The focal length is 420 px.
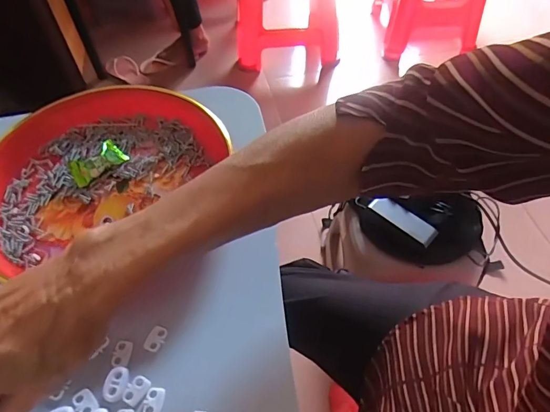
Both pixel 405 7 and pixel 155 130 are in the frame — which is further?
pixel 405 7

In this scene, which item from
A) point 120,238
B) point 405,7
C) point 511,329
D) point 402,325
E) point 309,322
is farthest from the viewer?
point 405,7

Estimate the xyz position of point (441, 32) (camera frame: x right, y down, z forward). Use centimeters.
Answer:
(65.5, -68.2, 164.4)

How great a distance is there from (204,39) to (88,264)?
65.74 inches

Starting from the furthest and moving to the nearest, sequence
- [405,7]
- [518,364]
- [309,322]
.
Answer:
[405,7] → [309,322] → [518,364]

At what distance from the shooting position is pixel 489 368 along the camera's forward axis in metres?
0.399

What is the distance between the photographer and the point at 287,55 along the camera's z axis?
5.418 ft

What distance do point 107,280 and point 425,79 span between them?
22.1cm

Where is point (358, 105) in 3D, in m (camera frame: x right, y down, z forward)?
(0.053, -0.063, 0.264)

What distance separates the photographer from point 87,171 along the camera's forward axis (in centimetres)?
37.8

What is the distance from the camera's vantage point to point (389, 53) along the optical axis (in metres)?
1.691

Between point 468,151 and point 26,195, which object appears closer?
point 468,151

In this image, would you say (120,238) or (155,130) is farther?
(155,130)

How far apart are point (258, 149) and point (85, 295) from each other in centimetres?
12.9

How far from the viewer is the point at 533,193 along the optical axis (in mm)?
266

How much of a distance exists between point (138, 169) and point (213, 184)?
0.161m

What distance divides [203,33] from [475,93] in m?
1.678

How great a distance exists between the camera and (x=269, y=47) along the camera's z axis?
64.48 inches

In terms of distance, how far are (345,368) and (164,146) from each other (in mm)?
337

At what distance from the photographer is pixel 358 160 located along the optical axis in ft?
0.854

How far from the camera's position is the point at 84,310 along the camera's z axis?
0.224 m

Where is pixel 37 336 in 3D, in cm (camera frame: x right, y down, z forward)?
(-12.3, 6.7, 21.6)

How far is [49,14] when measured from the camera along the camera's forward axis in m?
1.481
